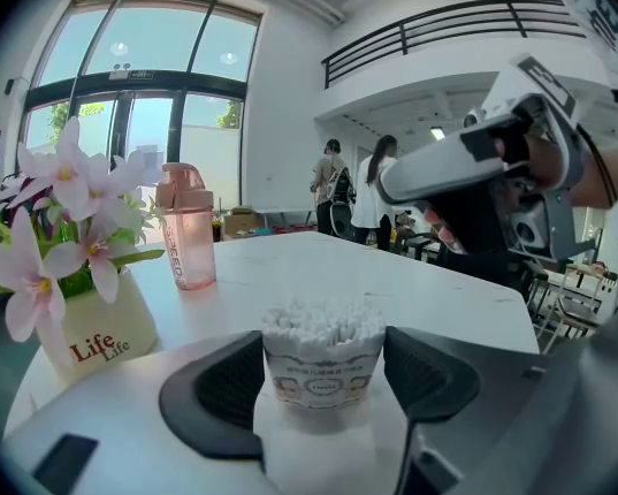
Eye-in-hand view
I'm trying to tell which is farther from the camera, the pink bottle located at 188,230 or the cotton swab container located at 322,373. Tell me briefly.
=> The pink bottle, it's more distant.
whats closer to the camera point 224,104 or the white marbled counter located at 337,265
Tell me briefly.
=> The white marbled counter located at 337,265 sits closer.
Work out how far point 414,283 is from the camera's viewpoint. (Unit: millimeters) Tell me briefly.
=> Close to 283 mm.
What's the depth to point 243,142 in millimeters? Tell me briefly.
=> Its depth is about 2277 mm.
Need depth of point 371,93 from the camera. (Unit: millimeters) Tell me briefly.
=> Around 1817 mm.
